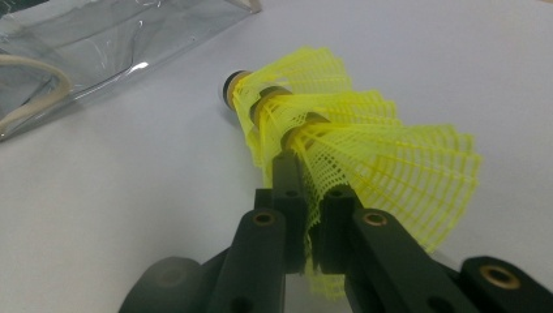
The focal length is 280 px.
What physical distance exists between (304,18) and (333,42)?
0.05 meters

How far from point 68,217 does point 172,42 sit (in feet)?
0.56

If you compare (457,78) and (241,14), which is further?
(241,14)

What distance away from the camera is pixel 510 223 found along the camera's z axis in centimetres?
12.1

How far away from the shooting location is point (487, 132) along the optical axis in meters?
0.15

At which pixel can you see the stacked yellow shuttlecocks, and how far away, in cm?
(339, 149), 9.5 cm

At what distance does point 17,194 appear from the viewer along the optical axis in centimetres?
16.8

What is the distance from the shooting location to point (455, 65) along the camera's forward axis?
0.19 m

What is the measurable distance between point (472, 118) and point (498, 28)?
10.2 centimetres

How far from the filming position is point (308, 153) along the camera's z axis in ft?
0.32

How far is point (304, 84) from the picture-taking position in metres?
0.16

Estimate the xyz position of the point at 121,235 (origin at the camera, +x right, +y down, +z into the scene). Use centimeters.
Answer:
(-7.8, 4.0, 14.3)

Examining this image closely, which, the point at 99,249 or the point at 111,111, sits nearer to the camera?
the point at 99,249

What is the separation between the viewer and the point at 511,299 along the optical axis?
0.05 meters

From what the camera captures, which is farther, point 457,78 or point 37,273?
point 457,78

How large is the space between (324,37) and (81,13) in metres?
0.29

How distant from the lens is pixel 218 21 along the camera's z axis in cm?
26.9

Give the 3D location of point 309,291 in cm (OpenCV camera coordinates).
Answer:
(1.2, 4.6, 9.7)
